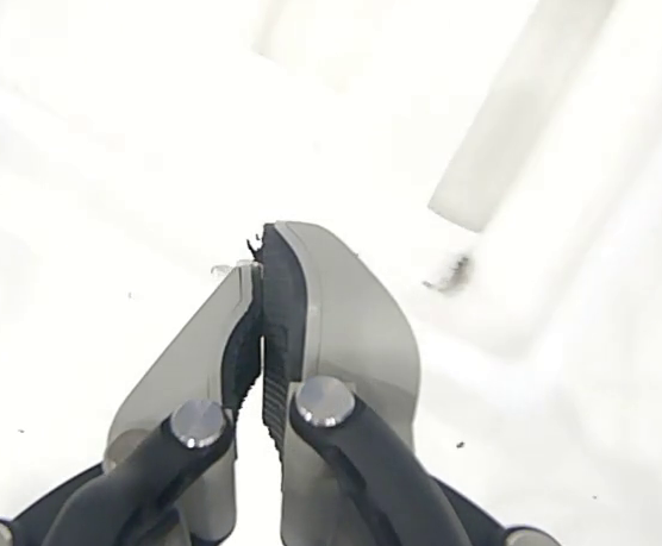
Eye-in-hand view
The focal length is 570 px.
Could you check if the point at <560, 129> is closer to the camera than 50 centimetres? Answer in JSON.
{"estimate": true}
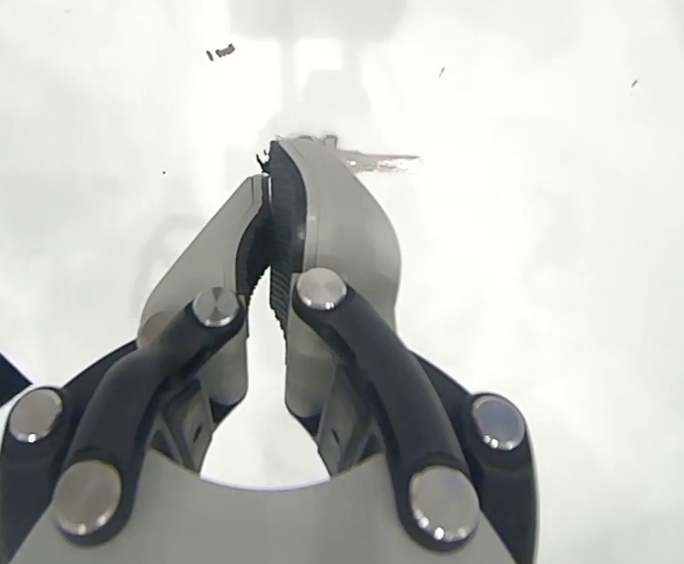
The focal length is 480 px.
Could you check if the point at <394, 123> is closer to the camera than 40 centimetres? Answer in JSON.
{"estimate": true}
